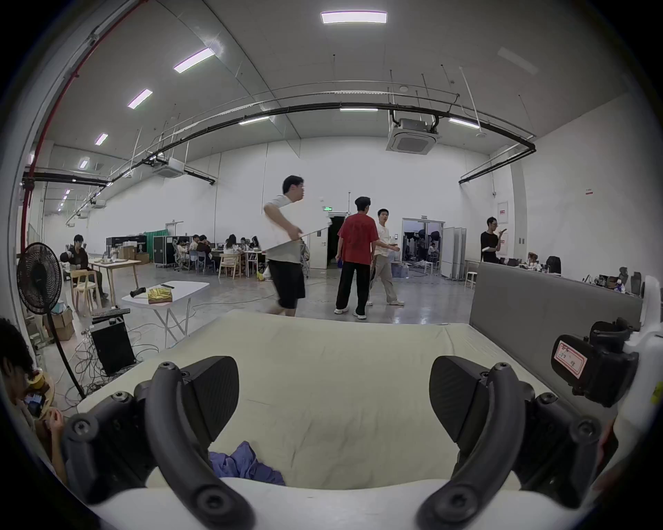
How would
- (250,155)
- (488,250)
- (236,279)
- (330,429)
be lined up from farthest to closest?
(250,155)
(236,279)
(488,250)
(330,429)

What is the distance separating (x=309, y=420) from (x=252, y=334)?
745 mm

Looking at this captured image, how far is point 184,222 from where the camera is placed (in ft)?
25.496

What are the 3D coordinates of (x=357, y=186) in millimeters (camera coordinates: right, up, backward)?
(957, 2922, -6800)

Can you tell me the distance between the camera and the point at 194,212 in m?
7.670

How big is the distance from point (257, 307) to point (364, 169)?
20.140ft

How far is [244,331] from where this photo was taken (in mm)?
1160

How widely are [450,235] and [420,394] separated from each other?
6.669 meters

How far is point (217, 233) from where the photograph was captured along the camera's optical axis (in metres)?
7.658

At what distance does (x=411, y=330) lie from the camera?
1.276 meters

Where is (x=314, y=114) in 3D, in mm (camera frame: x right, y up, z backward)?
(-554, 4912, -5156)

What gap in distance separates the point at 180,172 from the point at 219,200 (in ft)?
9.654

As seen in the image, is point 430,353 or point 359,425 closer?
point 359,425

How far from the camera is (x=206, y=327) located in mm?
1134

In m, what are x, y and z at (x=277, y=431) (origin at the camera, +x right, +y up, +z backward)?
(-0.173, -0.532, -0.468)

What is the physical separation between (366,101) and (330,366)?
19.883 feet

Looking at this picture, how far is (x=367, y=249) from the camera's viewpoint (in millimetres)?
2762

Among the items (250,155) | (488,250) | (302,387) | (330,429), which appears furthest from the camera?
(250,155)

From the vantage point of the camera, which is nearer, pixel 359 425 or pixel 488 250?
pixel 359 425

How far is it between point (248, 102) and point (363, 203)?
4.813m

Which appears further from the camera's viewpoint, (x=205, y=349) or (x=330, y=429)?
(x=205, y=349)

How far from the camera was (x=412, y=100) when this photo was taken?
12.140 feet

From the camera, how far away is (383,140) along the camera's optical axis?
642.8 centimetres
